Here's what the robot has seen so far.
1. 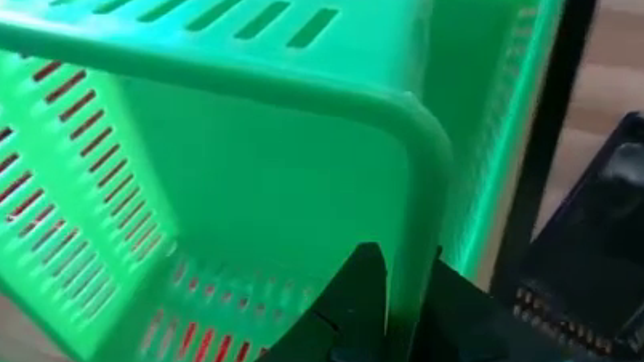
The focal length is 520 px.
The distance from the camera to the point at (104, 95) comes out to 17.8 cm.
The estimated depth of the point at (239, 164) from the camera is 18.9 cm.
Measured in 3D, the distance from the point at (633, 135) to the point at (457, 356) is 31.9 cm.
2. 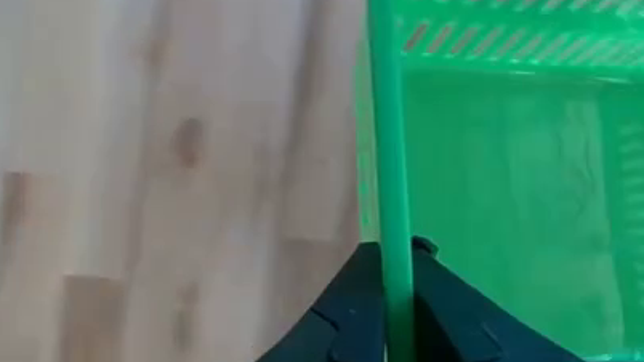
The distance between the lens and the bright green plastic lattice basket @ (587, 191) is 19.9 cm.
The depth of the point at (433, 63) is 18.8 cm.
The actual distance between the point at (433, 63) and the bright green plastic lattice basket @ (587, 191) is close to 7.9 cm.
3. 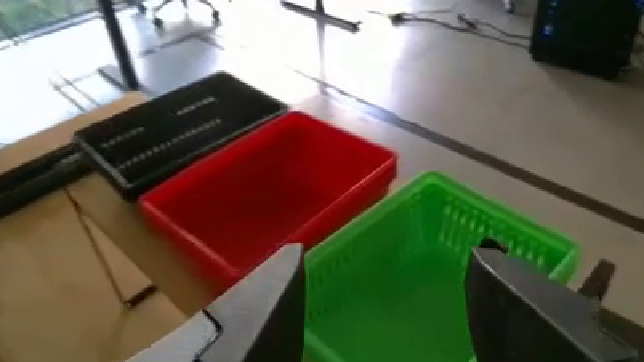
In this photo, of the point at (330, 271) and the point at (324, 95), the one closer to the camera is the point at (330, 271).
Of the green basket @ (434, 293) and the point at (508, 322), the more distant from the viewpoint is the green basket @ (434, 293).
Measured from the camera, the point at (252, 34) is 339.8 cm away.
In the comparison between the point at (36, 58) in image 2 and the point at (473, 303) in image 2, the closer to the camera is the point at (473, 303) in image 2.
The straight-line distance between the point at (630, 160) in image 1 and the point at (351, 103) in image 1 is 33.3 cm.
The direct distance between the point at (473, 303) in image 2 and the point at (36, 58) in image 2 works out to 34.8 cm.
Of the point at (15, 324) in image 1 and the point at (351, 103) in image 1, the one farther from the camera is the point at (15, 324) in image 1.
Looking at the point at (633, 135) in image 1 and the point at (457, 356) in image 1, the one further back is the point at (633, 135) in image 1.
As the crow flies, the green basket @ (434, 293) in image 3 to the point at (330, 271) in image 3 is 8.7 cm.
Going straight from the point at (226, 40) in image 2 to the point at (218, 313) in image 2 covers 18.6 cm.
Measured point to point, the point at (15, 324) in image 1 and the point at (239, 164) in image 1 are 53.9 cm apart.
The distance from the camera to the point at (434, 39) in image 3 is 317.8 cm.
